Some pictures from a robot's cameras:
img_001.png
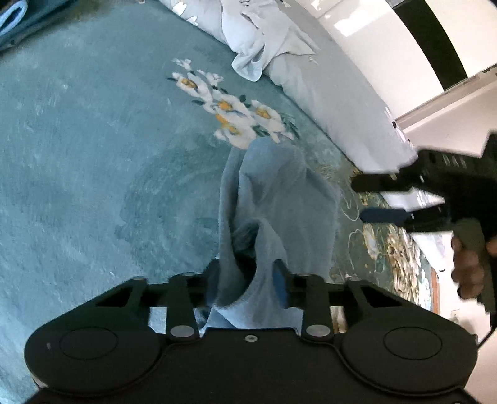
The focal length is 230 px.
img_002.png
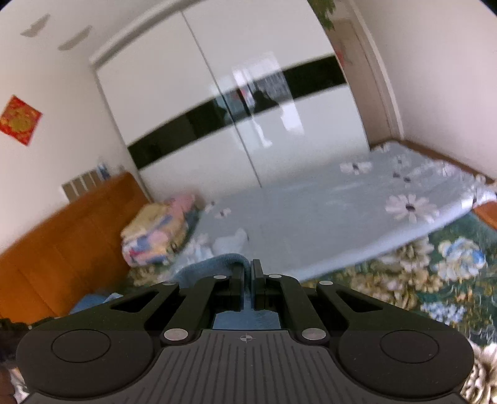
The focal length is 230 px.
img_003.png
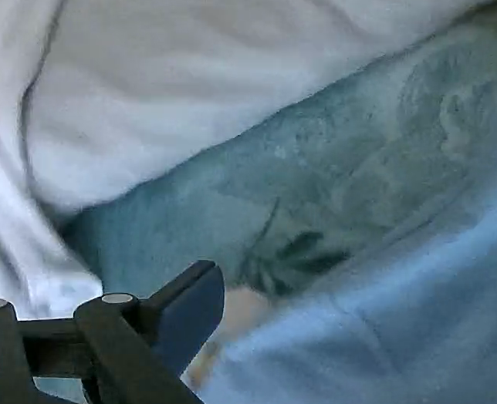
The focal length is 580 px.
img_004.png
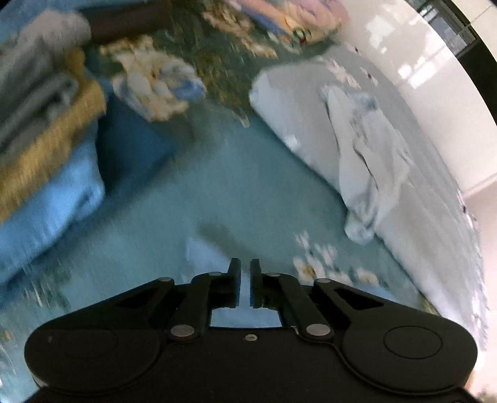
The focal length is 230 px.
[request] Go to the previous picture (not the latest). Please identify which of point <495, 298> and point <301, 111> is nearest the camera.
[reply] Point <495, 298>
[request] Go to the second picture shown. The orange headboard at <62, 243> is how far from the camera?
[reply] 104.9 centimetres
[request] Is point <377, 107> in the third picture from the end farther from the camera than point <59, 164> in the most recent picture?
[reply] Yes
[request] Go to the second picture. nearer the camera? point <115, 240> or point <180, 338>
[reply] Point <180, 338>
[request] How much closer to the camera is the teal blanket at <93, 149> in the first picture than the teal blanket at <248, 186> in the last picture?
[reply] 15.7 centimetres
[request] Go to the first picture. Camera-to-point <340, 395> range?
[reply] 3.6 centimetres
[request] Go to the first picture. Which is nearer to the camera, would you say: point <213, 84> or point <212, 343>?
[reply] Point <212, 343>
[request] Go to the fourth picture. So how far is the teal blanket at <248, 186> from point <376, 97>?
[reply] 72.0 centimetres
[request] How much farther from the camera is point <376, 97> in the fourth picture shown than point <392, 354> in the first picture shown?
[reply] 67.4 centimetres
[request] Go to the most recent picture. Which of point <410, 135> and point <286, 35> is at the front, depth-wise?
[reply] Point <286, 35>
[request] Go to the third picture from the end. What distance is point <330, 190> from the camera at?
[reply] 120.6 centimetres
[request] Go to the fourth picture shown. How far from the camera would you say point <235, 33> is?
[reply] 52.5 centimetres
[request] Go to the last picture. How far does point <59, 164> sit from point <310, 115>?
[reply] 38.0 centimetres
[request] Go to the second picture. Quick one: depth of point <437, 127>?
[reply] 181.6 centimetres
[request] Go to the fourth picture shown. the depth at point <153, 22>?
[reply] 34.7 centimetres
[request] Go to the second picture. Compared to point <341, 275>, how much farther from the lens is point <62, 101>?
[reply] 62.8 centimetres
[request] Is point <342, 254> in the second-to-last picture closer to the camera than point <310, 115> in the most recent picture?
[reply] Yes
